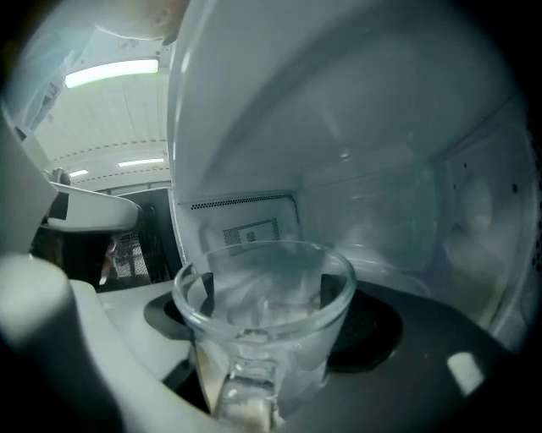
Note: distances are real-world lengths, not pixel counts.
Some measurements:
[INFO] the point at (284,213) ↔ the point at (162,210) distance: 248 millimetres
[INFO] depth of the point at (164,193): 158 millimetres
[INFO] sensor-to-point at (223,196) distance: 203 millimetres
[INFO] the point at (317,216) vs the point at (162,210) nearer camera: The point at (162,210)
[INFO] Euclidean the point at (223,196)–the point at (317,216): 208 millimetres
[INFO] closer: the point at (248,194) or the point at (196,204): The point at (196,204)
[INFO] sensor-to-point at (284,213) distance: 311 millimetres
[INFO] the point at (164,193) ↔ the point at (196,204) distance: 52 millimetres
